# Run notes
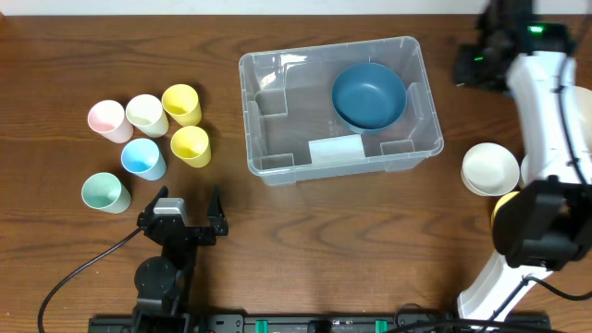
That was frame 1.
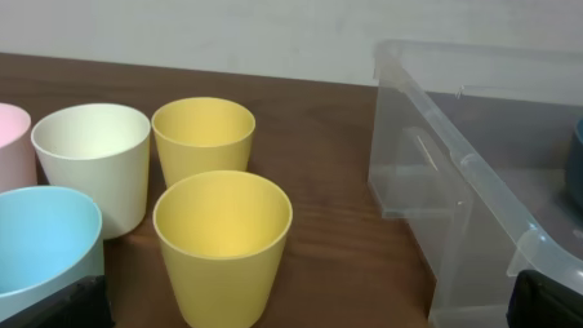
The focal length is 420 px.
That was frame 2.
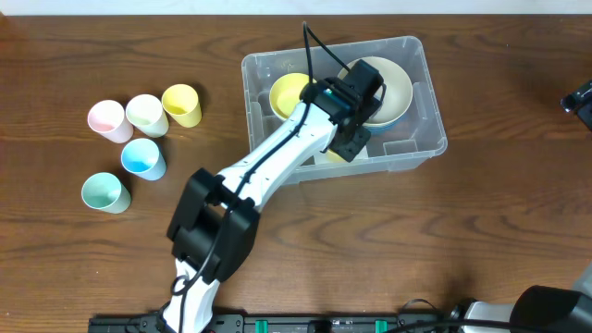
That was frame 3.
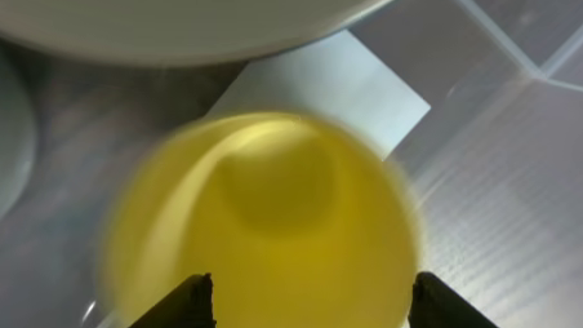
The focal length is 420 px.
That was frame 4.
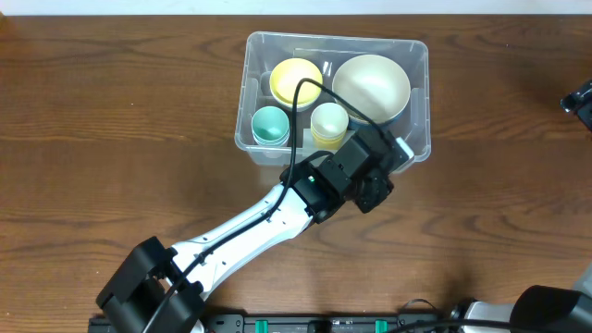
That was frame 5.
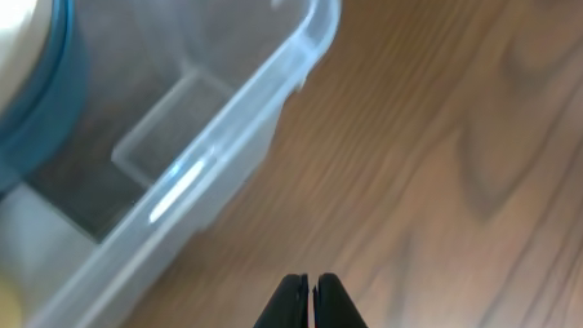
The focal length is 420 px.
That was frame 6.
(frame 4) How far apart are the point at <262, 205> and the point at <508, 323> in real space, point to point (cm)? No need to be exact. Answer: around 14cm
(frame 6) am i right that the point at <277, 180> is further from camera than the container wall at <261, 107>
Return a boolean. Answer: true
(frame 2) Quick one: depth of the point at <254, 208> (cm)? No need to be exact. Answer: around 27cm
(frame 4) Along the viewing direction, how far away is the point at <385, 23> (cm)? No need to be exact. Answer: around 17cm
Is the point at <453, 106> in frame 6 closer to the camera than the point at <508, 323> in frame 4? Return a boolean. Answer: false
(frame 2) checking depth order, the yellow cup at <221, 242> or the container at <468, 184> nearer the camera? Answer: the container
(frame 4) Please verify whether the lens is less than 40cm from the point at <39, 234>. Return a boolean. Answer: true
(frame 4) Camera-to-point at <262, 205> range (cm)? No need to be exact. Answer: around 17cm
